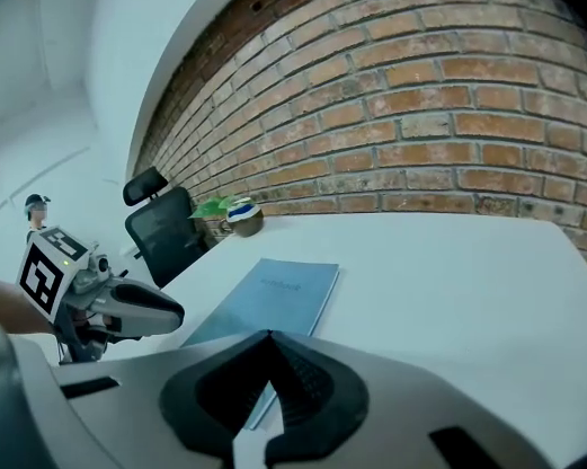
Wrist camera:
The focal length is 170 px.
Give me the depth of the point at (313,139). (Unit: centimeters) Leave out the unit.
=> 45.5
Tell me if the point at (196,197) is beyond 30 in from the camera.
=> yep
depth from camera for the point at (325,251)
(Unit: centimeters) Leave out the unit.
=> 29.5
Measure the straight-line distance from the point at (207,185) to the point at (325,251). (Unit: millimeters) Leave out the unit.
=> 805
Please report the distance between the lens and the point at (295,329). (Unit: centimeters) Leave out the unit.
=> 16.8
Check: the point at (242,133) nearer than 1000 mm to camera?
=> yep
